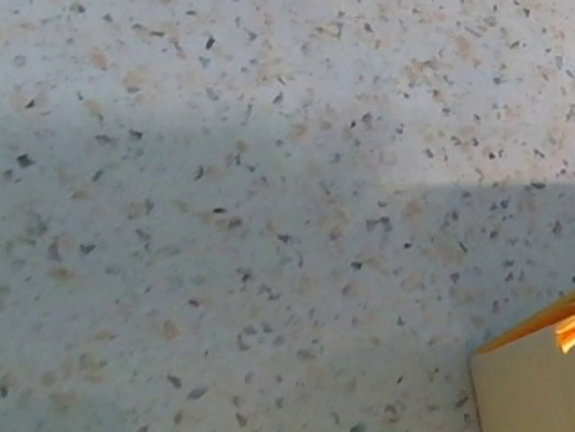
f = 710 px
Of the spot at pixel column 399, row 403 and the spot at pixel column 545, row 57, the one in front from the camera's view is the spot at pixel column 399, row 403.
The spot at pixel column 428, row 429 lies at roughly 14.0 centimeters from the camera.
When the spot at pixel column 438, row 82 and the spot at pixel column 238, row 392 are compared by camera distance, the farther is the spot at pixel column 438, row 82.
Comparing how far the spot at pixel column 314, row 291 and the spot at pixel column 492, row 4 are from the camera, the farther is the spot at pixel column 492, row 4.
Measured in 3D, the distance from the spot at pixel column 438, row 82 to the spot at pixel column 428, row 429 is 8.2 centimeters.
